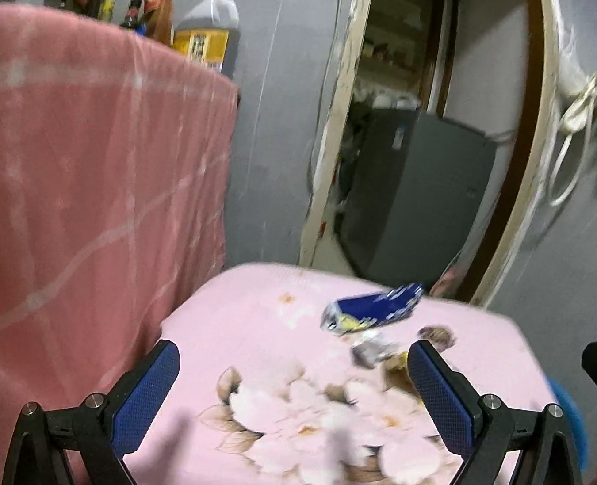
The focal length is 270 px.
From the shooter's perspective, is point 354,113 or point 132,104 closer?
point 132,104

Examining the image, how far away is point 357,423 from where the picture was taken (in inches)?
6.38

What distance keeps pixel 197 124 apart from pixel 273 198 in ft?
1.199

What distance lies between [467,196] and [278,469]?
1257 millimetres

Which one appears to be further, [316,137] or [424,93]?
[424,93]

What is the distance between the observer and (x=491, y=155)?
968mm

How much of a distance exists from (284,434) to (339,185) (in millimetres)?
1536

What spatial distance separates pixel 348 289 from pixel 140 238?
0.237 meters

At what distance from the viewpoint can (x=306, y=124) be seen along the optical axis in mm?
574

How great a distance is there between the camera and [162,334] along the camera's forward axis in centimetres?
21.3

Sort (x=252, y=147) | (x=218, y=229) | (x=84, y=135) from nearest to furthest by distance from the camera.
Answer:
(x=84, y=135)
(x=218, y=229)
(x=252, y=147)

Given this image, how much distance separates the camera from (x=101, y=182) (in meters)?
0.129

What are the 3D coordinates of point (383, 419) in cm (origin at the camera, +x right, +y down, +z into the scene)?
(6.7, 13.5, 16.8)

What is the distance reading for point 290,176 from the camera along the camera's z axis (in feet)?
2.053

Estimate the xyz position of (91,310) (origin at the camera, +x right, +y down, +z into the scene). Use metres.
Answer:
(-0.136, 0.042, 0.135)

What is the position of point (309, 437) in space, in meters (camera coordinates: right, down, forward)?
(0.008, 0.130, 0.147)

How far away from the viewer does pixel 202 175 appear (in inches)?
14.01

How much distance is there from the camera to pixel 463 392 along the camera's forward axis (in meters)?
0.064

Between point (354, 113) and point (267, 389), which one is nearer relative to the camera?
point (267, 389)

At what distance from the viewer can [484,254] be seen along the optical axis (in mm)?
851

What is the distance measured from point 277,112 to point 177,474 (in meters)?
0.621

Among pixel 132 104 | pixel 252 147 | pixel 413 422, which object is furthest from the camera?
pixel 252 147

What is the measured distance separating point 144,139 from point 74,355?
160 millimetres
